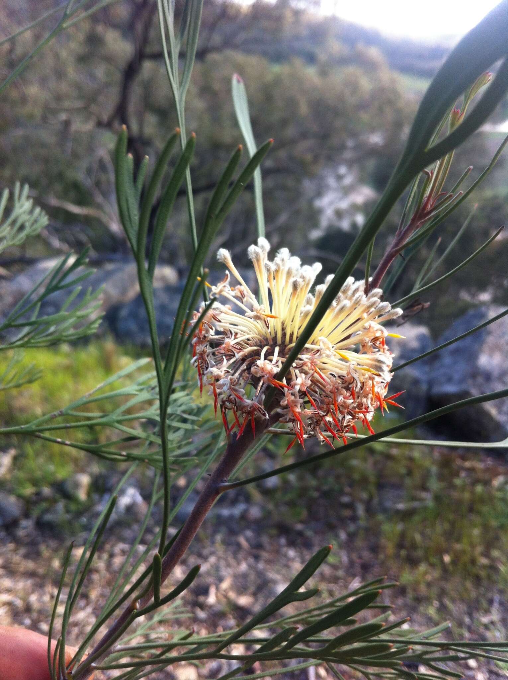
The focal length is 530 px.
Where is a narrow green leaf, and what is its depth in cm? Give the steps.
Position in the image: (249, 143)
Opposite edges: (235, 73), (264, 235)
Span in pixels = √((264 − 235)² + (235 − 73)²) = 165 px
Real span ≈ 4.4 cm
Distance = focal length × real span / span in pixels = 530 × 4.4 / 165 = 14.1 cm
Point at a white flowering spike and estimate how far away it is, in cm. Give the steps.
Position in the image: (272, 334)
Opposite edges: (203, 308), (396, 395)
Span in pixels = √((396 − 203)² + (395 − 308)²) = 212 px
Real span ≈ 5.1 cm
Distance = focal length × real span / span in pixels = 530 × 5.1 / 212 = 12.8 cm
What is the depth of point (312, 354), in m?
0.124
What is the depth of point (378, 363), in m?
0.124
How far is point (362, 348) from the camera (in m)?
0.127
